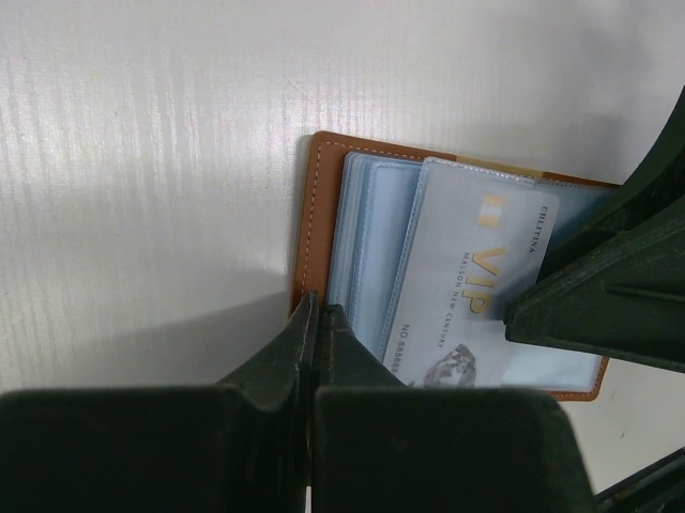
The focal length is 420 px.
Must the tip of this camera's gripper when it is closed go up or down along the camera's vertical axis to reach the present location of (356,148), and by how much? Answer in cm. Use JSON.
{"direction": "up", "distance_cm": 5.9}

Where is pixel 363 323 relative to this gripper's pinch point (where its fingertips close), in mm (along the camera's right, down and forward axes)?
(13, 4, 4)

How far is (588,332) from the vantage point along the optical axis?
0.475 feet

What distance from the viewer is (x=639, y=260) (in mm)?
136

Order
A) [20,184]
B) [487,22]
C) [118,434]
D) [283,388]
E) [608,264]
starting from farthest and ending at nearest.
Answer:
[487,22] > [608,264] > [20,184] > [283,388] > [118,434]

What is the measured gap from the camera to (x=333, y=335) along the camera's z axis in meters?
0.110

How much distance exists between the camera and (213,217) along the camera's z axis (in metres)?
0.135

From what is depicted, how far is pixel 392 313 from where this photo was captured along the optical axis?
153 mm

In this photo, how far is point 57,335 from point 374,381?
97 millimetres

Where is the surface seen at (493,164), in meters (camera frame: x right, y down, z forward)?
(0.065, -0.043, 0.183)

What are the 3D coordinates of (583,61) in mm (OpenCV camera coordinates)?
(116, -98, 202)

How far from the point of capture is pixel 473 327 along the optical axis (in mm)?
163

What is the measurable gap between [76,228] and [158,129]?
1.45 inches

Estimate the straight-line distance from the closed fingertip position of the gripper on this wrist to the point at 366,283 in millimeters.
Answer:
18

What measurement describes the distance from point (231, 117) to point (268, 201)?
0.029 m

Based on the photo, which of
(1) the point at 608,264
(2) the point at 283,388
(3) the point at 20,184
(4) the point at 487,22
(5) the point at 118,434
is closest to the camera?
(5) the point at 118,434

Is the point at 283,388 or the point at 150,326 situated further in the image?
the point at 150,326

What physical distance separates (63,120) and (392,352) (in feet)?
0.415

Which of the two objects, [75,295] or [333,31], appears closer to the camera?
[75,295]

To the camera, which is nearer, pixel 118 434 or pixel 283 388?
pixel 118 434

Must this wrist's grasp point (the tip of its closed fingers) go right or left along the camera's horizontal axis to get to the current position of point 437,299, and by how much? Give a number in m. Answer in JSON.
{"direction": "right", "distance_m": 0.041}

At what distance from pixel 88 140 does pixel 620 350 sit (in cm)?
18.1

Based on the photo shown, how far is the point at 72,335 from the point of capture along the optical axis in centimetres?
12.2

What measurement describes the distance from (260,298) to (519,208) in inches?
3.94

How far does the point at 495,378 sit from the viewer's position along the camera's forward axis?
0.174 meters

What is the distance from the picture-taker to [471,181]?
149 millimetres

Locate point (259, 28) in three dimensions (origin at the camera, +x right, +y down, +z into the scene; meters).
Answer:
(-0.027, -0.074, 0.132)
